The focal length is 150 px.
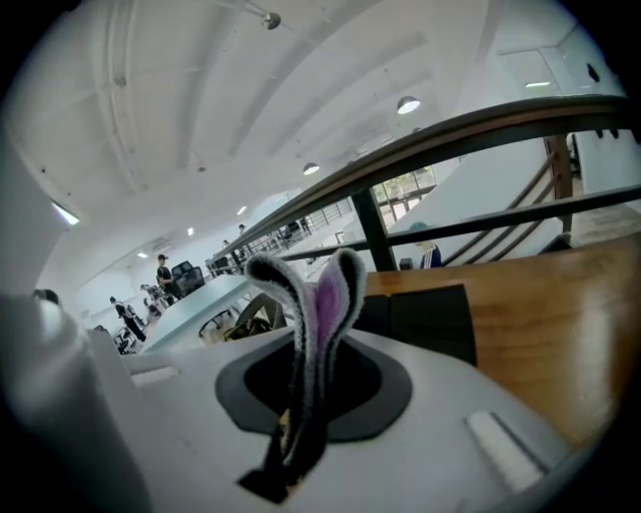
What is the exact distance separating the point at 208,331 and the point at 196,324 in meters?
2.063

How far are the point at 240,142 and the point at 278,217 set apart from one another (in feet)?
15.939

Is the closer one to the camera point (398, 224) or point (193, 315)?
point (193, 315)

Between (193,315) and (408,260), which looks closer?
(193,315)

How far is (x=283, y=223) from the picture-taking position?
732mm

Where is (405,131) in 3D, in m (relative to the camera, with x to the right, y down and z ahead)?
(2.878, -4.084, 3.837)

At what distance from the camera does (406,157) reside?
0.314 metres

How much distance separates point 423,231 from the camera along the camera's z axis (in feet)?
1.339

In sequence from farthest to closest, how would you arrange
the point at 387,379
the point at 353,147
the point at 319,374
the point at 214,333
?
the point at 353,147, the point at 214,333, the point at 319,374, the point at 387,379

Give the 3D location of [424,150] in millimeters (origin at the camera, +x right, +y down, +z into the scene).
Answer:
(254, -250, 281)

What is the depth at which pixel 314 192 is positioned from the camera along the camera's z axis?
0.512m

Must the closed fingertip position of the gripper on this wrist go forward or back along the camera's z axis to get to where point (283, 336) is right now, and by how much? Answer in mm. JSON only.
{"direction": "back", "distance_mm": 22}

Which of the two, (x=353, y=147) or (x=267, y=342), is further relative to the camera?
(x=353, y=147)

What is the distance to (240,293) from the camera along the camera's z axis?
0.959 metres

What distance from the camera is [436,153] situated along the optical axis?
0.894 feet

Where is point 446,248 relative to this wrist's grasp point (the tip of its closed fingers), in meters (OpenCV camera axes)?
(1.390, -0.115, 1.261)

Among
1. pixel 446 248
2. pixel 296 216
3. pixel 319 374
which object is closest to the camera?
pixel 319 374

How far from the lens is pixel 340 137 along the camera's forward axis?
184.86 inches

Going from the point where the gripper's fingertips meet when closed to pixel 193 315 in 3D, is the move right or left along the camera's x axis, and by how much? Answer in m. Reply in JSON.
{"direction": "left", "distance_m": 0.745}

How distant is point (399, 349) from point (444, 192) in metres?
1.977

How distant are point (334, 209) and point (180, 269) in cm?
564.4

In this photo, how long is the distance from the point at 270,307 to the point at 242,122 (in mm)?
4655

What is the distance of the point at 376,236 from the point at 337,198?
0.179 meters

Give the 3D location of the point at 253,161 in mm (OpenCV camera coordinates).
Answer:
(-2252, -3251, 4621)

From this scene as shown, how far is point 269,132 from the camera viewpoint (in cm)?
382.1

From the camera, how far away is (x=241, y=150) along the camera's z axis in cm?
403.9

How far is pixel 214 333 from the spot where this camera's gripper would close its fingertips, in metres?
2.861
